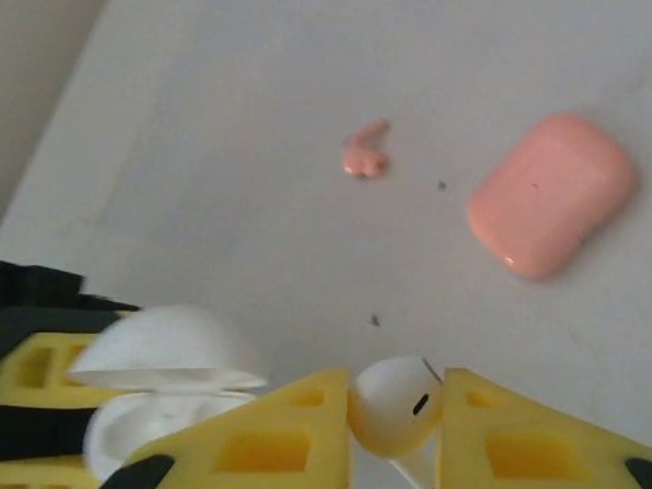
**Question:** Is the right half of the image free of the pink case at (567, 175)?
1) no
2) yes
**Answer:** 1

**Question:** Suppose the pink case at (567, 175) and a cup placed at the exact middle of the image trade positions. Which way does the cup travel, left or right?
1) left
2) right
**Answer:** 2

